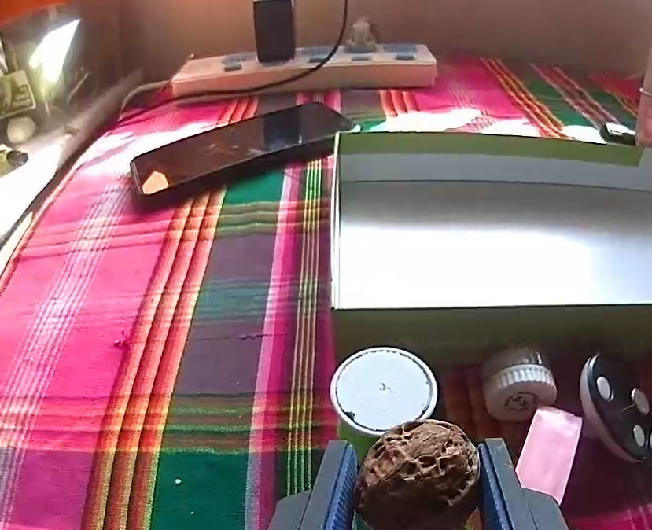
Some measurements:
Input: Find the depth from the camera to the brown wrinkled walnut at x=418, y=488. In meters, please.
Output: Depth: 0.094 m.
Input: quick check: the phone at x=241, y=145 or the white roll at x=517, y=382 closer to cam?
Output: The white roll, I think.
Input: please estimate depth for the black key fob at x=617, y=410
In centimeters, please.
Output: 14.4 cm.
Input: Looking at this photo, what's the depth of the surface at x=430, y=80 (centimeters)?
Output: I'd estimate 43.4 cm.
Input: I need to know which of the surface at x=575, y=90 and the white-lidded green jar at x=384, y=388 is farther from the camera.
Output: It's the surface at x=575, y=90.
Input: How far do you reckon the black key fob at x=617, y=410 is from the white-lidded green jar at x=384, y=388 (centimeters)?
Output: Around 8.6 cm.
